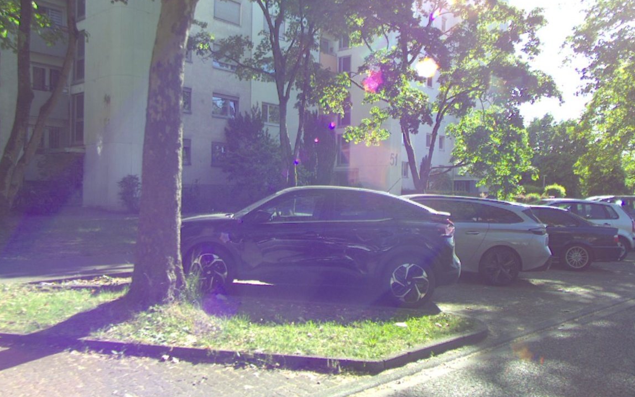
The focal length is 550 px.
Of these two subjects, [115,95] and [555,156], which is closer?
[115,95]

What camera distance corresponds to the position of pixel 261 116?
31.8 metres

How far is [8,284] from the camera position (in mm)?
6781

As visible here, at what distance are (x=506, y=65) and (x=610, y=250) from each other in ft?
45.9

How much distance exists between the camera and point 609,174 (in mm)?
54534

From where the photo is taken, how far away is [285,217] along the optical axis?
7.49 m

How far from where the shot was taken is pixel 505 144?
80.5 feet

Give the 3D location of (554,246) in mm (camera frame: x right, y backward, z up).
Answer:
(4207, -10443, -823)

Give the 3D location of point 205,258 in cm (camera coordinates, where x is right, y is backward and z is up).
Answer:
(-149, -717, -76)

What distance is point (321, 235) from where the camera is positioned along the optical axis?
7.29 meters

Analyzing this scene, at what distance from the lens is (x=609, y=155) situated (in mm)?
48796

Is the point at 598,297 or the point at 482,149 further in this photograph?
the point at 482,149

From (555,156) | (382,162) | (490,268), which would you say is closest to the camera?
(490,268)

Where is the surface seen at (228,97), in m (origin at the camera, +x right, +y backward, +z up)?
(-5.36, -32.30, 5.82)

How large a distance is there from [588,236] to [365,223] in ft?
22.9

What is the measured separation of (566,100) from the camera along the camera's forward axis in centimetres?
2672

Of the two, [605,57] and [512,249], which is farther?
[605,57]

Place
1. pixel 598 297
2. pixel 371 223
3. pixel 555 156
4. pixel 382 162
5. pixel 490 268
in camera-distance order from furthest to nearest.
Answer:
pixel 555 156 → pixel 382 162 → pixel 490 268 → pixel 598 297 → pixel 371 223

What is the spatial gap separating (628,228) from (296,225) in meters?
10.8

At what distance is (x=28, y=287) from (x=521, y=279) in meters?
8.13

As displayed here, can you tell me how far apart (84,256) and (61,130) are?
1753 cm

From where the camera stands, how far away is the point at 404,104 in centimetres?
2292

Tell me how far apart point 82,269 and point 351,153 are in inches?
1295
